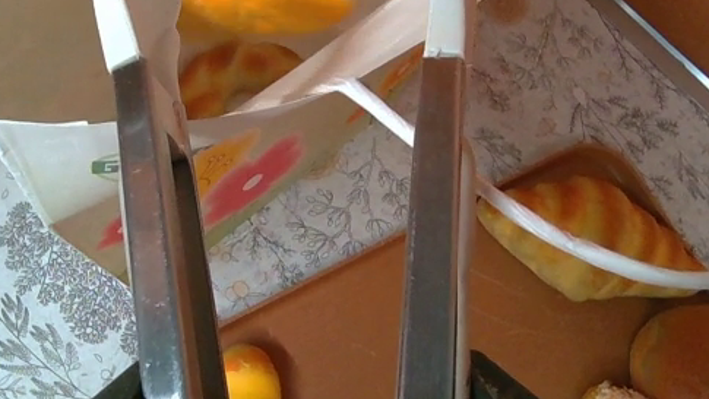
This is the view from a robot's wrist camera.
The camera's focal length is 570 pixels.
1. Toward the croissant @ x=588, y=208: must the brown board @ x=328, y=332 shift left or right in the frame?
Right
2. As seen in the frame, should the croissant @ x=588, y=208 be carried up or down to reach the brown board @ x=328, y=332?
Down
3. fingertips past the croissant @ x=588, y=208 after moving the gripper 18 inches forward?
Yes
